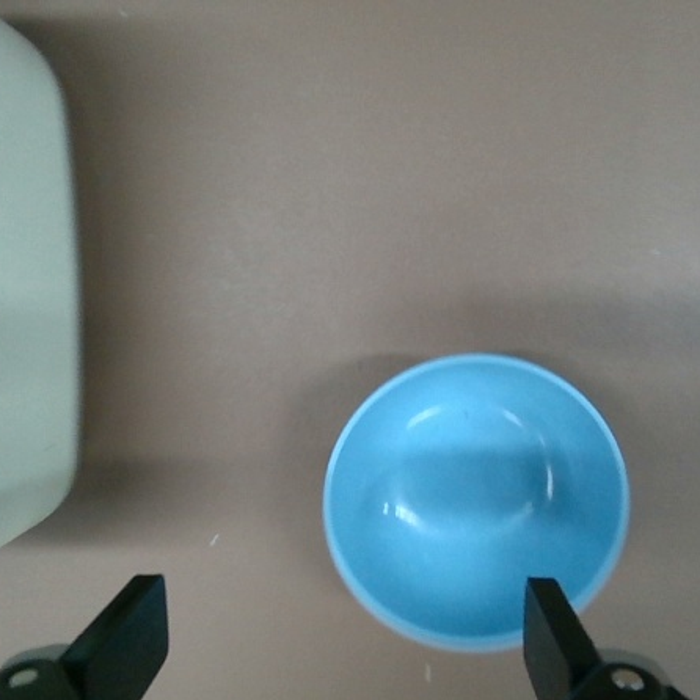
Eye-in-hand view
Query: Is the blue bowl at pixel <477, 471> on the gripper's line, within 2.4 cm? Return a boolean.
Result: false
Query: What's the remaining forward stroke to the blue bowl at pixel <477, 471>?
Result: ~14.5 cm
